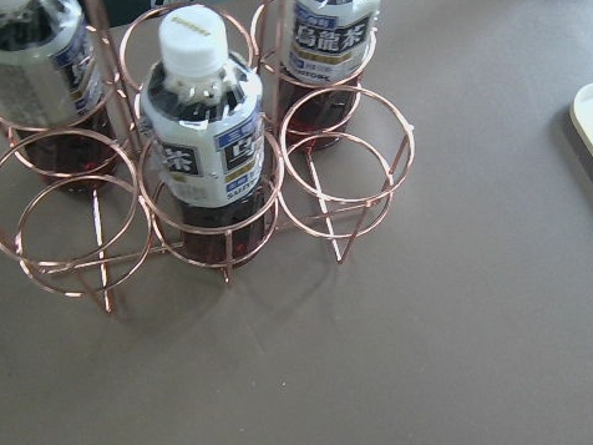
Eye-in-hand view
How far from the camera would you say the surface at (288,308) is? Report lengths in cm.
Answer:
roughly 44.7 centimeters
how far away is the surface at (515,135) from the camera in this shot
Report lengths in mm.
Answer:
roughly 533 millimeters
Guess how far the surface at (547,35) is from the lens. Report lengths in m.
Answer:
roughly 0.584 meters
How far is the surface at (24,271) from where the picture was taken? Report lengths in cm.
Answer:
roughly 43.3 centimeters
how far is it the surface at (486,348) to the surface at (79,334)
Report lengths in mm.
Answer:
roughly 309 millimeters
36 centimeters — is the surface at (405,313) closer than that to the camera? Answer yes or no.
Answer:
no
